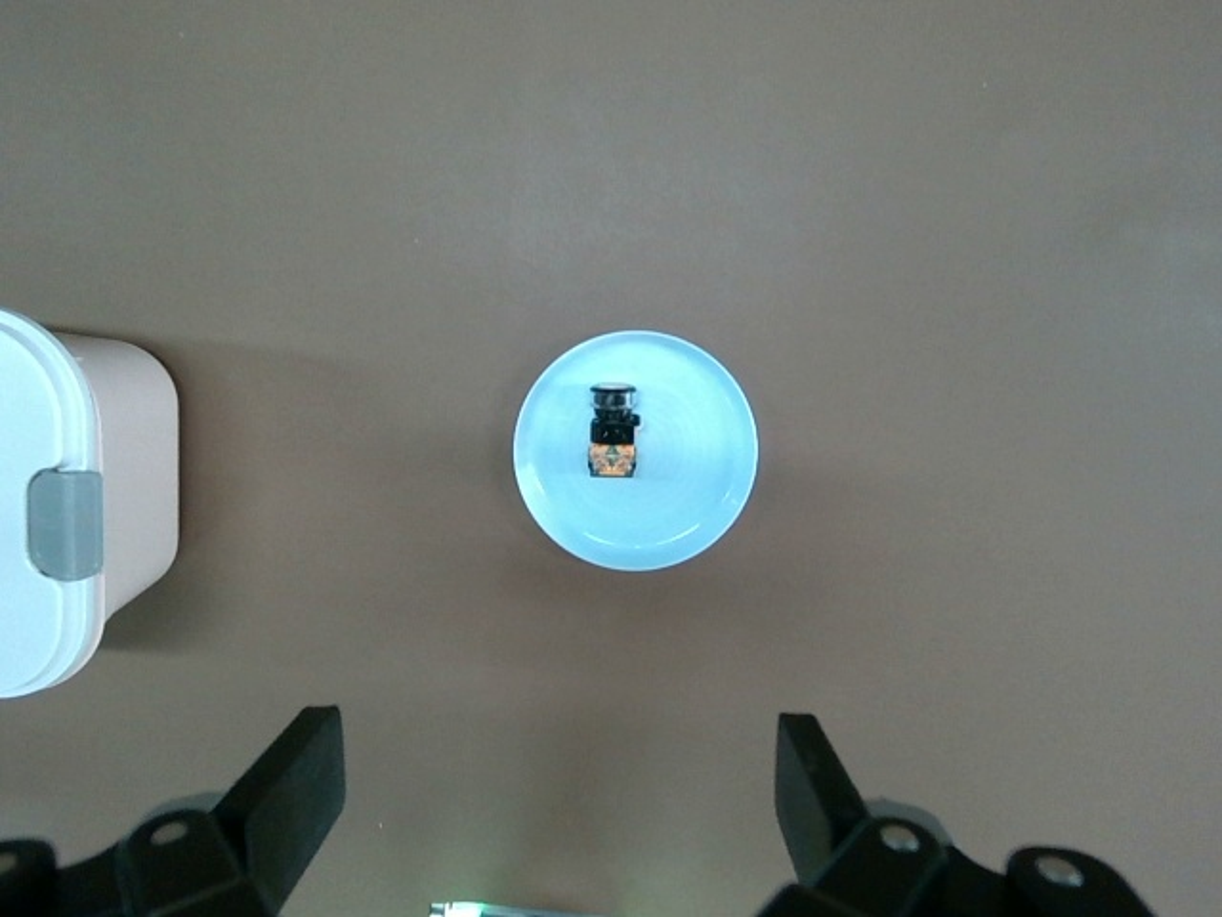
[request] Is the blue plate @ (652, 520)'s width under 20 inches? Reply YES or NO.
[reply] YES.
